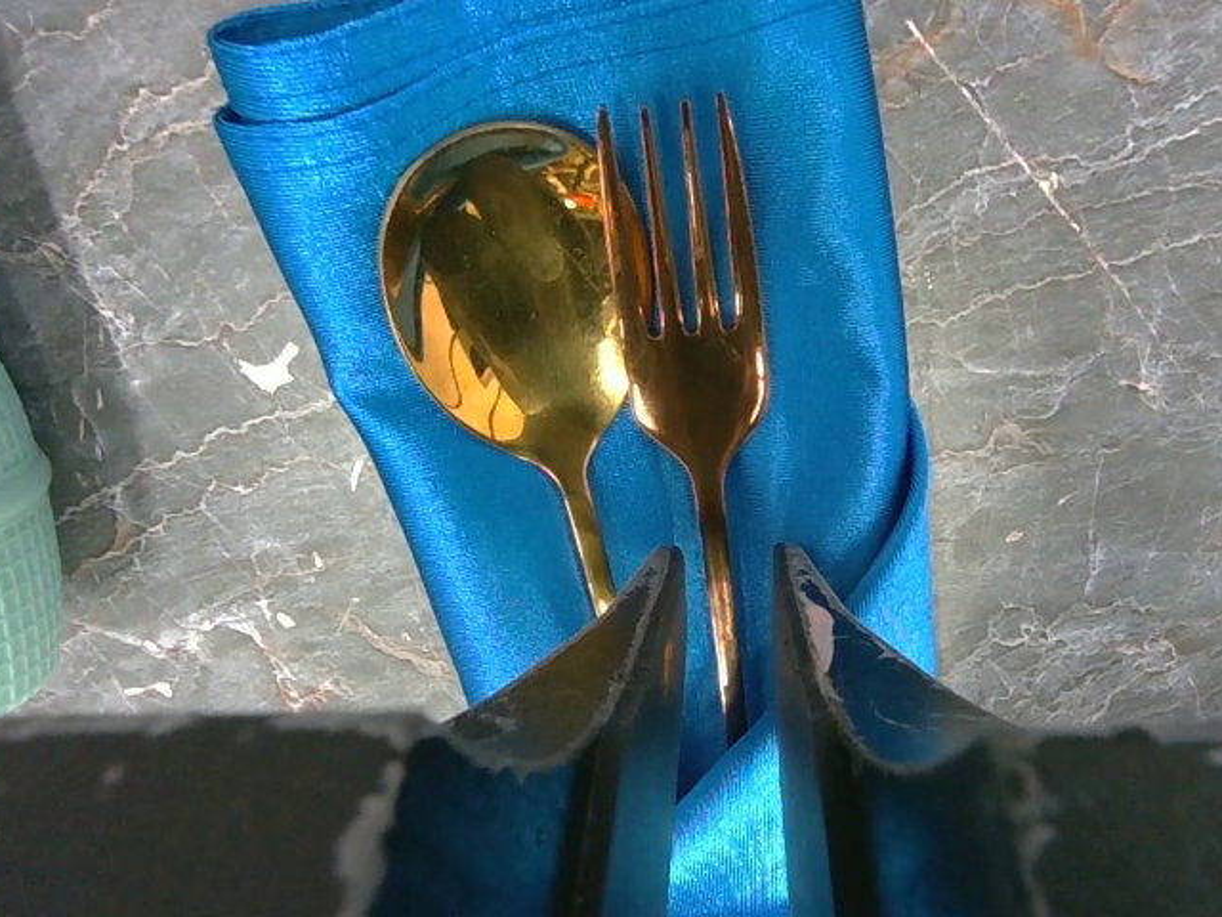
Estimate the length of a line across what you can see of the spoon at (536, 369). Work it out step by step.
True size ≈ 3.2 cm
Endpoints: (423, 382), (622, 360)
Apparent size = sqrt((622 - 423)^2 + (382 - 360)^2) = 200 px
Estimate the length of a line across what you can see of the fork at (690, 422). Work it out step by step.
True size ≈ 2.0 cm
Endpoints: (645, 429), (762, 413)
Apparent size = sqrt((762 - 645)^2 + (429 - 413)^2) = 118 px
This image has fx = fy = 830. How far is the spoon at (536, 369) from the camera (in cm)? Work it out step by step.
Depth = focal length * true size / apparent size = 830 * 3.2 / 200 = 13.3 cm
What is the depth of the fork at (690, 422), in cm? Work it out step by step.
Depth = focal length * true size / apparent size = 830 * 2.0 / 118 = 14.1 cm
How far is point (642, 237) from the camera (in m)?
0.129
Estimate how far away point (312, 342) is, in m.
0.142
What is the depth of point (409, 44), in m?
0.117
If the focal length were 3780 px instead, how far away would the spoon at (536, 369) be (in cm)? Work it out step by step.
Depth = focal length * true size / apparent size = 3780 * 3.2 / 200 = 60.5 cm
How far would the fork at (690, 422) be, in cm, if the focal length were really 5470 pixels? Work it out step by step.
Depth = focal length * true size / apparent size = 5470 * 2.0 / 118 = 92.7 cm
